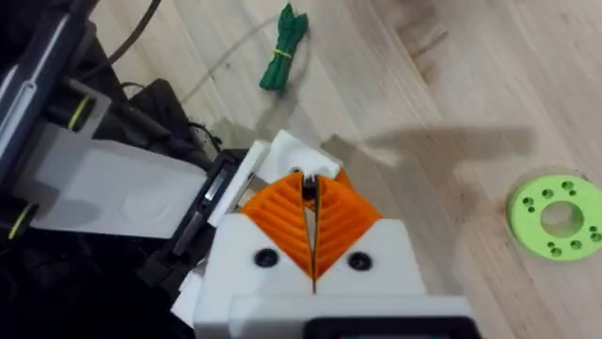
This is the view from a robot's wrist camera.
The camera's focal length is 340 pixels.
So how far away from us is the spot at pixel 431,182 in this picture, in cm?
I'd estimate 39.4 centimetres.
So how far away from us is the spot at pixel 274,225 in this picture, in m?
I'd estimate 0.161 metres.
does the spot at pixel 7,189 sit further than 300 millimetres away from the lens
No.
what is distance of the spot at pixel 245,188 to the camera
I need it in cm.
25.2 centimetres or so.
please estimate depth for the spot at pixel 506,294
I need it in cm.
Close to 38.2 centimetres.
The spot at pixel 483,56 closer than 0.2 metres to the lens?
No.
